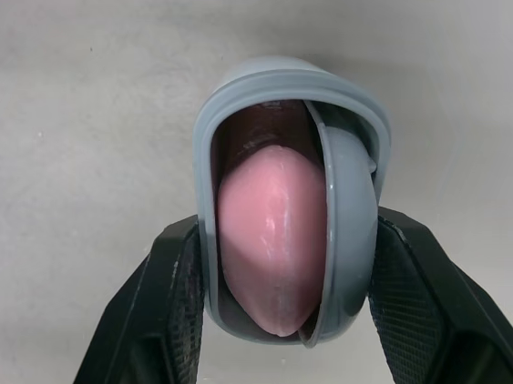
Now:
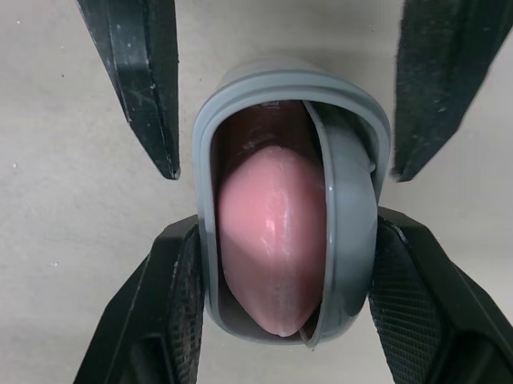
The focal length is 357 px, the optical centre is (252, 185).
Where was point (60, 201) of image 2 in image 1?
[64, 194]
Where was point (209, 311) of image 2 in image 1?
on the gripper
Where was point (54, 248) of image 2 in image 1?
[57, 242]
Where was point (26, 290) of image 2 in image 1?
[28, 284]
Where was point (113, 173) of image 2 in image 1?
[118, 166]
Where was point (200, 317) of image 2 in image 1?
on the gripper
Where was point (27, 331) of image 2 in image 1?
[28, 326]
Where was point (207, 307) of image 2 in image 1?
on the gripper
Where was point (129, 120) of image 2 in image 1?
moved
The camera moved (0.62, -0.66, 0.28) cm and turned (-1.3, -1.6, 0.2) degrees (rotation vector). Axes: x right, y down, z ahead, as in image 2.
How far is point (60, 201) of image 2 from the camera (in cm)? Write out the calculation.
In image 1: (64, 194)
Lens distortion: small
Without the rotation = (64, 194) rotated by (1.3, 1.6, -0.2) degrees = (77, 186)
Shift in x = 77 - 60 = 17 px
Pixels from centre = 77 - 252 = -175 px
Depth = (focal length · move right - pixels from centre · move ahead) / shift = (357 · 0.62 - (-175) · 0.28) / 17 = (221.34 - (-49)) / 17 = 270.34 / 17 = 15.9 cm
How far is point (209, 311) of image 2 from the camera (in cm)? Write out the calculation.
In image 1: it moves with the camera, so can't triangulate
Depth by eye ≈ 8.8 cm
